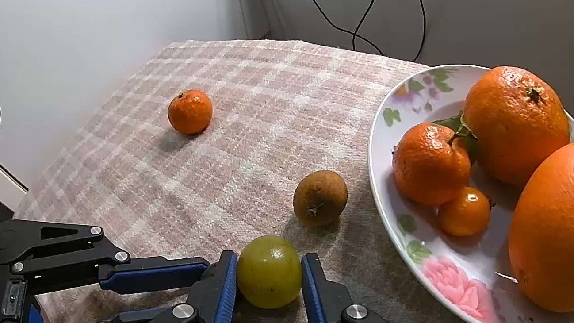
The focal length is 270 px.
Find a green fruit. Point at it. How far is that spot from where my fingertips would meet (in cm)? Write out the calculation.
Where the fingertips would meet: pixel (267, 266), depth ≈ 12.9 cm
Green fruit: pixel (269, 271), depth ≈ 11.3 cm
Ahead = object depth - fingertip depth = 11.3 - 12.9 = -1.6 cm
Right of the fingertips ≈ 0.1 cm
Down from the fingertips ≈ -0.2 cm
Straight-line distance = √(ahead² + right² + down²) = √((-1.6)² + 0.1² + (-0.2)²) = 1.6 cm
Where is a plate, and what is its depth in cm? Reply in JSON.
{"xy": [388, 194], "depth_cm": 11.3}
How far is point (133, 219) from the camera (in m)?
0.191
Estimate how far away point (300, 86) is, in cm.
22.6
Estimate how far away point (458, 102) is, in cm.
14.3
